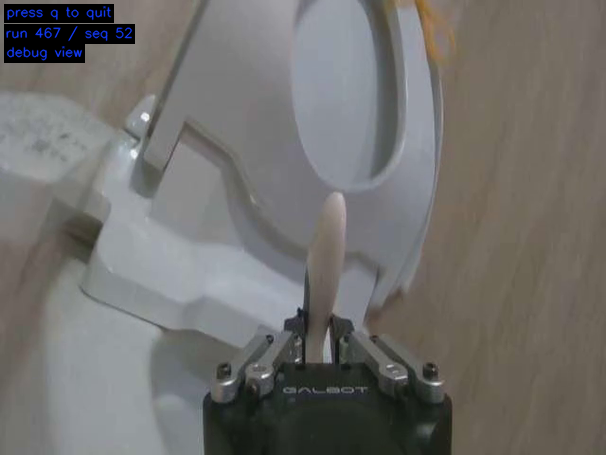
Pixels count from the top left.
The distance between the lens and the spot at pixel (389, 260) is 18.2 inches.
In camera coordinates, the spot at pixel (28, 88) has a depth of 19.7 inches.
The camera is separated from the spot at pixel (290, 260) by 16.0 inches.
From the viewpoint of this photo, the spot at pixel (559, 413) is 19.8 inches away.
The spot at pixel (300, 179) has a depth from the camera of 14.6 inches.
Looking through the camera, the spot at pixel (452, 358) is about 26.0 inches away.
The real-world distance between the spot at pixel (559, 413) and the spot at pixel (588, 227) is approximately 10.0 inches.
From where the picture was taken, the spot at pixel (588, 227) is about 21.8 inches away.
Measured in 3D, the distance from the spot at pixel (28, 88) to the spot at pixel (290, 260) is 19.3 inches.
